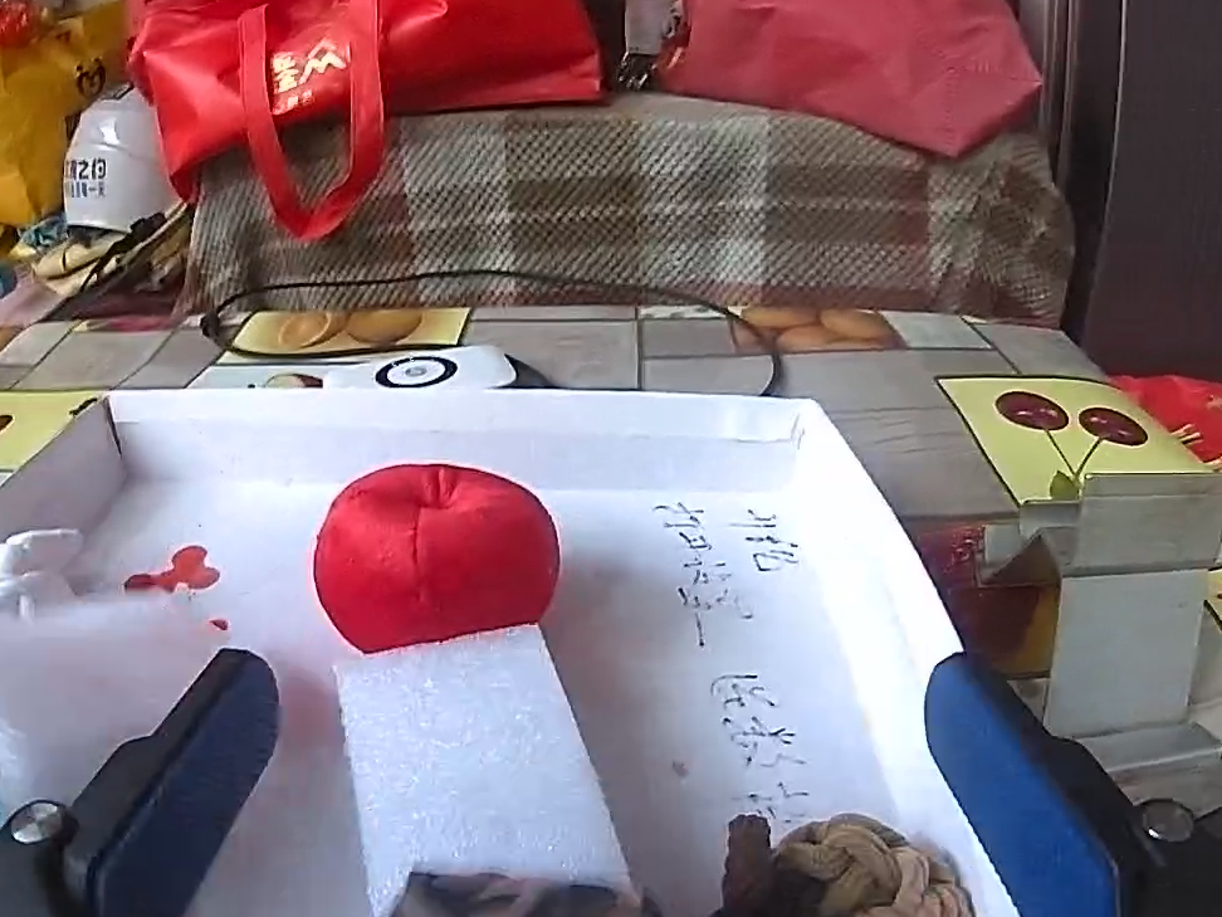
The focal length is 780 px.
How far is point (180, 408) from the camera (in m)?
0.286
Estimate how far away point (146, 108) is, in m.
0.636
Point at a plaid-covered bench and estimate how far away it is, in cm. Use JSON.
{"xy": [634, 209], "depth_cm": 55.9}
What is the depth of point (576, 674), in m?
0.212
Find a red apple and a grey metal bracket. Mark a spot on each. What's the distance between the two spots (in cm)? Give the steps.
Red apple: pixel (435, 554), depth ≈ 18.7 cm
Grey metal bracket: pixel (1123, 585), depth ≈ 17.8 cm
Difference across the image ≈ 18.6 cm
Depth difference = 18.7 - 17.8 = 0.9 cm
Total distance = √(difference across the image² + depth difference²) = √(18.6² + 0.9²) = 18.6 cm
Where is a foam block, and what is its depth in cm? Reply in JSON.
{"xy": [470, 761], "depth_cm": 15.6}
